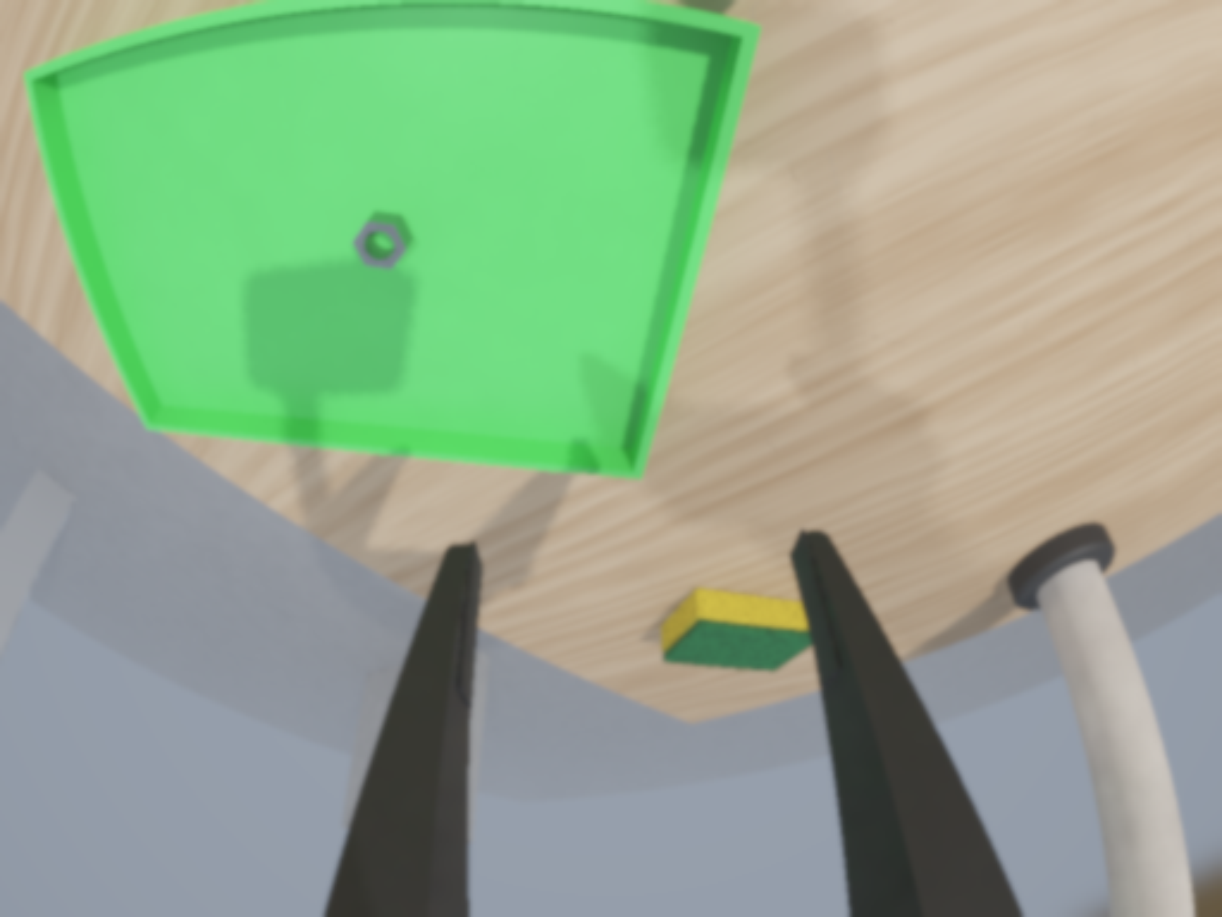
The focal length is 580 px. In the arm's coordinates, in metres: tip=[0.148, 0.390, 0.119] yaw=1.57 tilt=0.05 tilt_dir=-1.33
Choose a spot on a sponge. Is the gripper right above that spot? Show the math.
Sponge: at (733, 631)
Spot straight below the gripper: (628, 283)
Gap right in the image: about 0.067 m
Gap up in the image: about -0.208 m
Image right, in the arm's axes = (cos(yaw), sin(yaw)) = (cos(1.57), sin(1.57)) = (0.001, 1.000)
Image up, in the arm's axes = (-sin(yaw), cos(yaw)) = (-1.000, 0.001)
Move = gap right * image right + gap up * image up = 0.067 * (0.001, 1.000) + (-0.208) * (-1.000, 0.001) = (0.208, 0.067) m
Goal = tip + move = (0.148, 0.390) + (0.208, 0.067) = (0.356, 0.457) m
Distance to move = sqrt(0.208^2 + 0.067^2) = 0.219 m
Lined up (within 0.02 m)? 0.219 >= 0.02, so no
